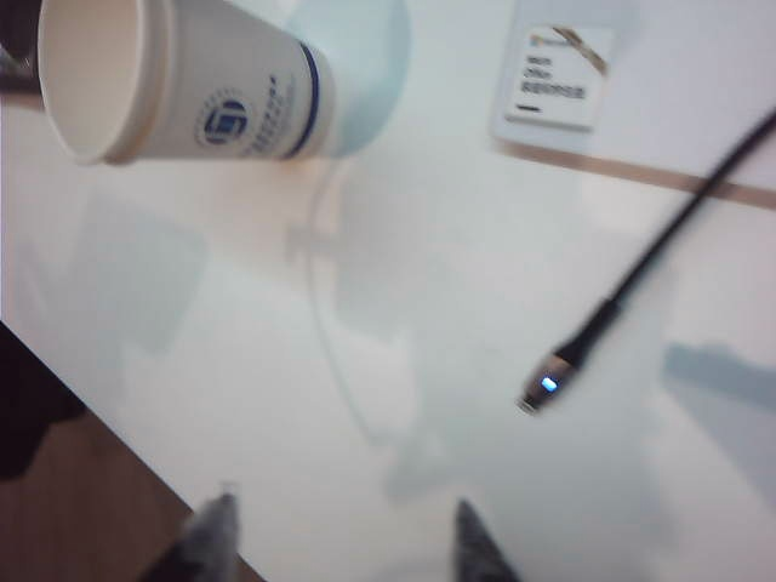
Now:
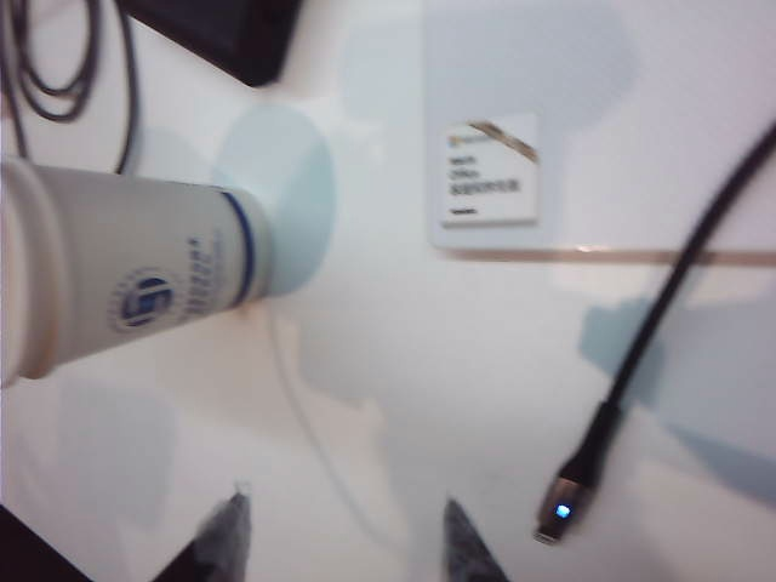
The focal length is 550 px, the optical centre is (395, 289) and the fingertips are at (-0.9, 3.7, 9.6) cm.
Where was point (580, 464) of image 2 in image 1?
[573, 348]
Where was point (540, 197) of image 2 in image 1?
[600, 108]
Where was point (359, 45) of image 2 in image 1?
out of view
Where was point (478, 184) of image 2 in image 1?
[547, 86]
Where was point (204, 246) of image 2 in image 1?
[280, 88]
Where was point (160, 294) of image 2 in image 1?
[238, 119]
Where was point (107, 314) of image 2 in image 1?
[195, 122]
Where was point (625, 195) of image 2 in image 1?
[673, 122]
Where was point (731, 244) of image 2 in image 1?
[752, 180]
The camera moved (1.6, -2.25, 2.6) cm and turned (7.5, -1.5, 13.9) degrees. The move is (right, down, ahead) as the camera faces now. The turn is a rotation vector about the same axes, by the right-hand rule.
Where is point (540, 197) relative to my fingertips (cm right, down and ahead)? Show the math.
In image 1: (600, 108)
Lens distortion: small
With the camera's turn undone = (600, 108) rotated by (-7.5, 1.5, -13.9) degrees = (568, 139)
Parallax in y = 139 - 197 = -58 px
Pixels from centre = 139 - 289 = -150 px
Depth = (focal length * move down - pixels from centre * move ahead) / parallax = (550 * (-2.25) - (-150) * 2.6) / (-58) = (-1237.5 - (-390)) / (-58) = -847.5 / (-58) = 14.6 cm
Right of the camera = (x - centre x) * depth / focal length = (540 - 395) * 14.6 / 550 = 3.8 cm
Down from the camera = (y - centre y) * depth / focal length = (197 - 289) * 14.6 / 550 = -2.4 cm
Offset = (right, down, depth) - fingertips = (3.8, -2.4, 14.6) - (-0.9, 3.7, 9.6) = (4.7, -6.1, 5.0) cm
If I closed now, would that point be between the fingertips? no
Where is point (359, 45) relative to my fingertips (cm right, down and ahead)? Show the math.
In image 1: out of view, so can't triangulate
Estimated depth: about 18.8 cm
Right of the camera = (x - centre x) * depth / focal length = (359 - 395) * 18.8 / 550 = -1.2 cm
Down from the camera = (y - centre y) * depth / focal length = (45 - 289) * 18.8 / 550 = -8.3 cm
Offset = (right, down, depth) - fingertips = (-1.2, -8.3, 18.8) - (-0.9, 3.7, 9.6) = (-0.3, -12.0, 9.2) cm
If I closed now, would that point be between the fingertips? no
